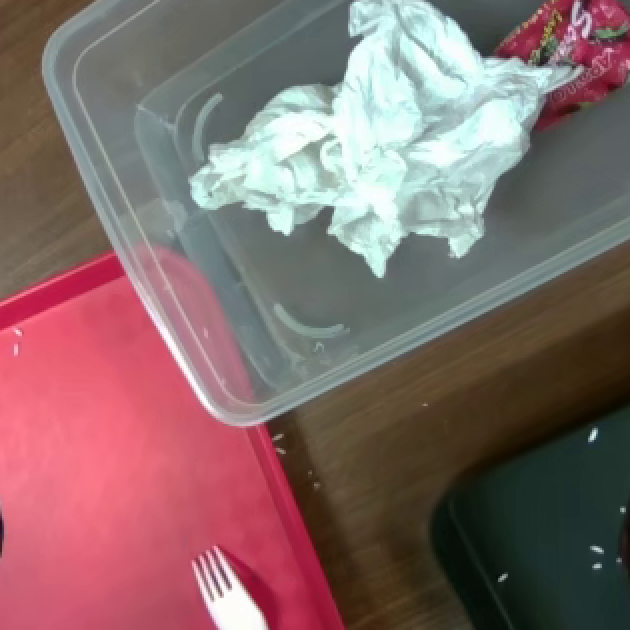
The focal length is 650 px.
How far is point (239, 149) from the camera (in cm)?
31.5
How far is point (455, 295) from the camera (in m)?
0.333
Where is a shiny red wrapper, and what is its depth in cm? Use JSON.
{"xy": [579, 33], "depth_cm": 30.7}
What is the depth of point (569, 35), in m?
0.308
